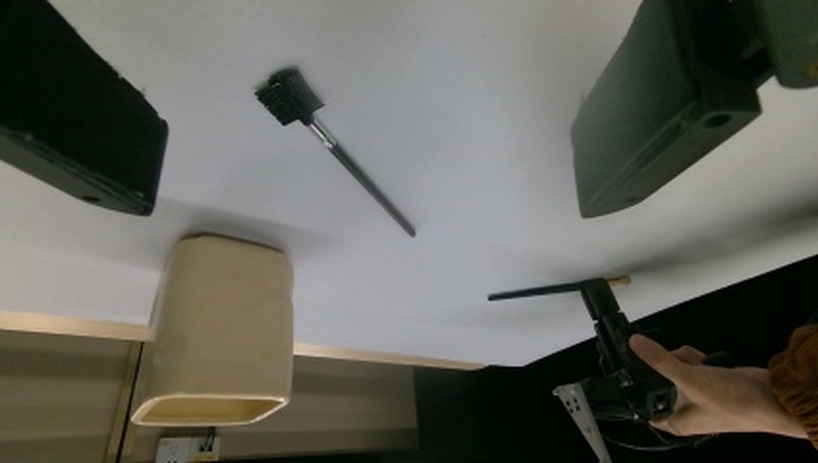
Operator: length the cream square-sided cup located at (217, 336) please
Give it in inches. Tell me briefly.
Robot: Best guess, 5.3 in.
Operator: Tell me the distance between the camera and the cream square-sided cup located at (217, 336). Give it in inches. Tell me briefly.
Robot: 9.7 in from the camera.
